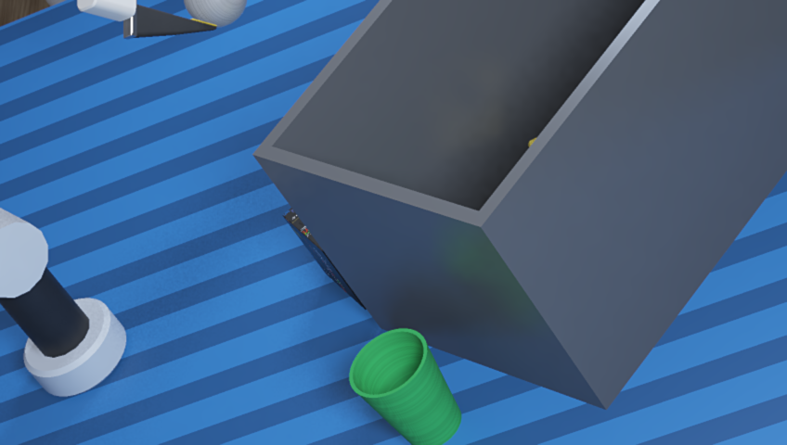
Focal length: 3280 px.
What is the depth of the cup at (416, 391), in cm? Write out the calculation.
Physical size ≈ 9.8 cm
Edges: (368, 343), (456, 431)
Size in the image = √((456 − 368)² + (431 − 343)²) = 124 px
Depth = focal length × physical size / size in the image = 3280 × 9.8 / 124 = 259.2 cm
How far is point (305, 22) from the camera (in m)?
3.029
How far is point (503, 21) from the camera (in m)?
2.697
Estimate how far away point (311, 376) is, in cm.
269.8
